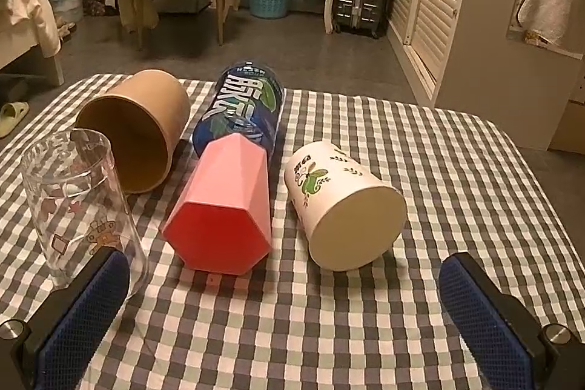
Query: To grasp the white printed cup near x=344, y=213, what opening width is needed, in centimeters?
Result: My estimate is 6.5 cm.
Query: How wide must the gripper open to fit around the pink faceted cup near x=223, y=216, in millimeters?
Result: 60 mm or so.
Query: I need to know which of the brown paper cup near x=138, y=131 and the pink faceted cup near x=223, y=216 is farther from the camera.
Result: The brown paper cup, by depth.
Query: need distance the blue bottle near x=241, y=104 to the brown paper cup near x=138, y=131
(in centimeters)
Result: Just about 11.8 cm.
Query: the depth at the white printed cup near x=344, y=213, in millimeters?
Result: The camera is 223 mm from the white printed cup near x=344, y=213.
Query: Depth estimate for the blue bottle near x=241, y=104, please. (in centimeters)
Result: The depth is 30.0 cm.
